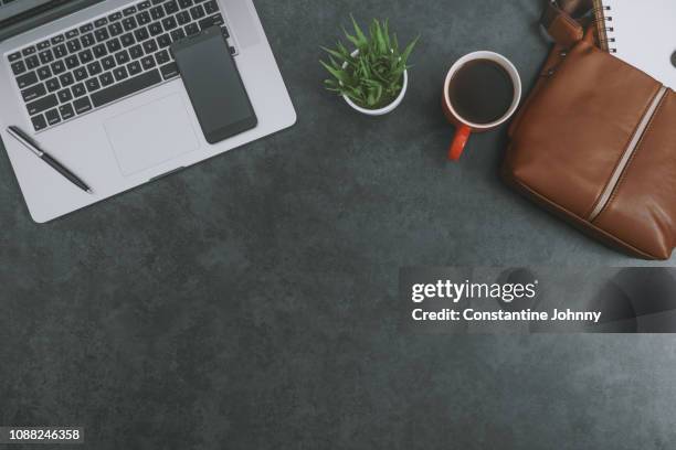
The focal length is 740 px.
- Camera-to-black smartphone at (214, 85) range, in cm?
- I'd say 90.0 cm.
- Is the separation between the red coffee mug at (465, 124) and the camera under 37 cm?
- nope
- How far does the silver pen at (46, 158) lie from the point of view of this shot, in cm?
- Maybe 91.2 cm.
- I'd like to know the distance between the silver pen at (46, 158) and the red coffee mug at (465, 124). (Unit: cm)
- They're about 51.1 cm apart.
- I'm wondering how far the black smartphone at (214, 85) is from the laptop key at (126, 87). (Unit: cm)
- Looks like 11.0 cm.
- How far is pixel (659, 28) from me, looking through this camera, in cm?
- It's about 88.2 cm away.
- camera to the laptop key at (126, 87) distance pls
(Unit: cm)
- 90.9 cm or so.
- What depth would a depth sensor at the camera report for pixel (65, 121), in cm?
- About 91.6 cm from the camera.
